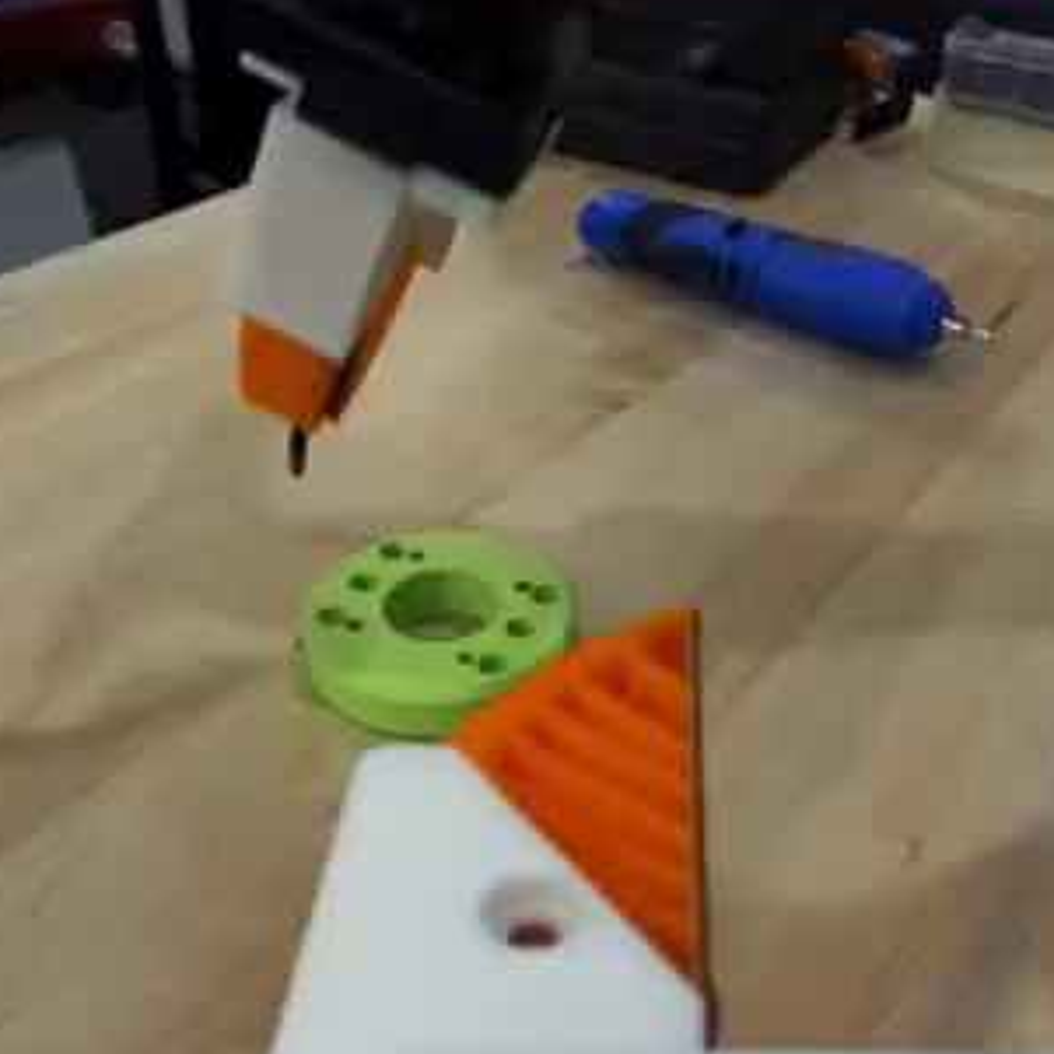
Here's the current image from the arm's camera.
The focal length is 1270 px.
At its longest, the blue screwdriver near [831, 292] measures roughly 223mm.
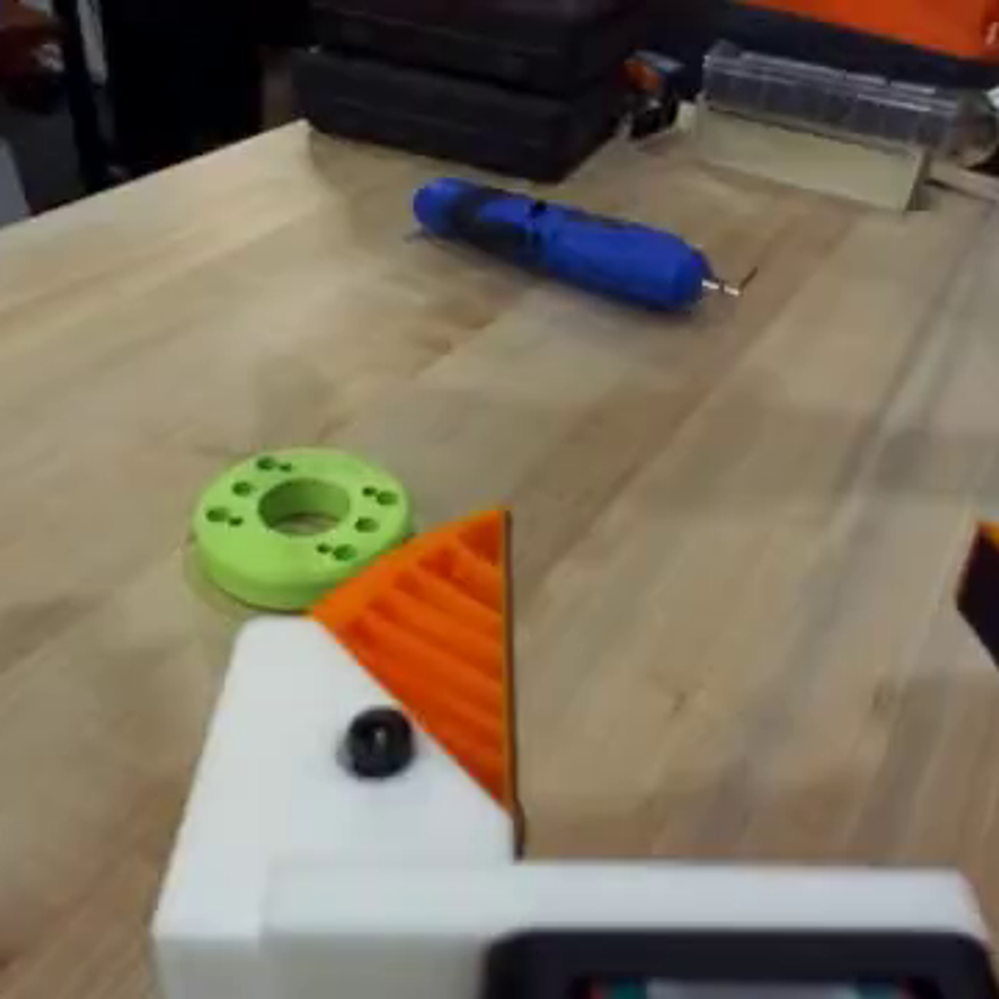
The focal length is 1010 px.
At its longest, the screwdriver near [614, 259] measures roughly 225mm.
